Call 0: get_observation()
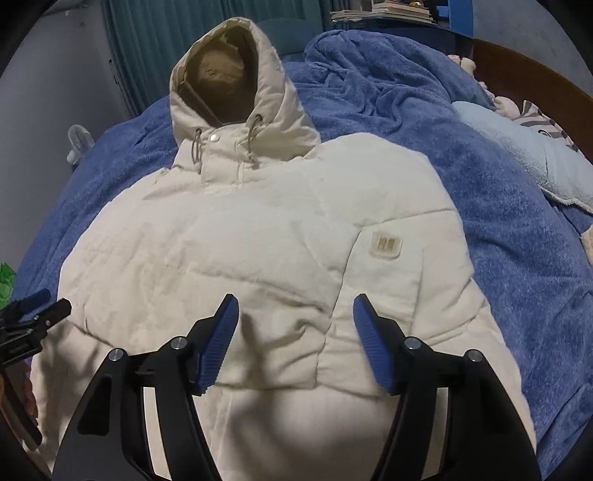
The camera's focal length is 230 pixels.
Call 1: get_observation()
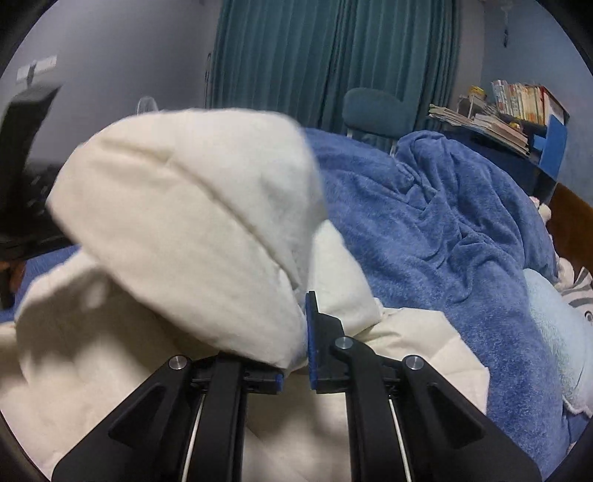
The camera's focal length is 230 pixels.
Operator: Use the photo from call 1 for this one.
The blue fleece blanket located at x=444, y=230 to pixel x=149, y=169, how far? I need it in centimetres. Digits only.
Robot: 50.6
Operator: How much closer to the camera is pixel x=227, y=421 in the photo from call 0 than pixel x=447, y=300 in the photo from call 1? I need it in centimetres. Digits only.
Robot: 18.3
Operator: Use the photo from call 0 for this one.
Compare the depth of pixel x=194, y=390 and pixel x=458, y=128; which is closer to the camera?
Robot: pixel x=194, y=390
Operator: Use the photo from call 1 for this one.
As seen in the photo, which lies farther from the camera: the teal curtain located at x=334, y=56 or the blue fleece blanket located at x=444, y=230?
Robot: teal curtain
